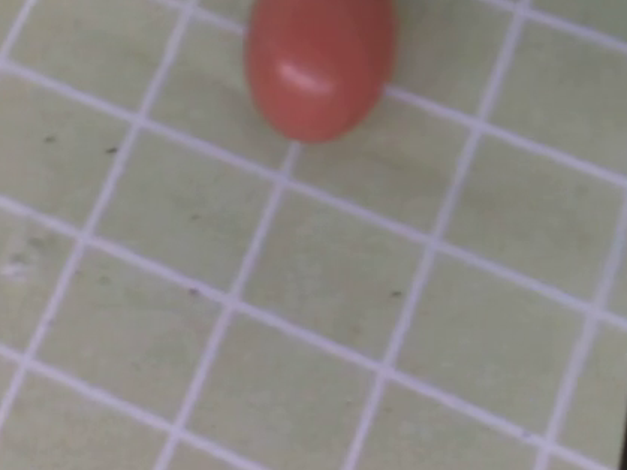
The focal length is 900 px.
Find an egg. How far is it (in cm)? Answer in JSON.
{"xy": [319, 38], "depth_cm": 24.0}
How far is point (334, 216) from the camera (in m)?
0.267
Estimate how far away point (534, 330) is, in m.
0.259
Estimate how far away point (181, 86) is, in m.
0.278
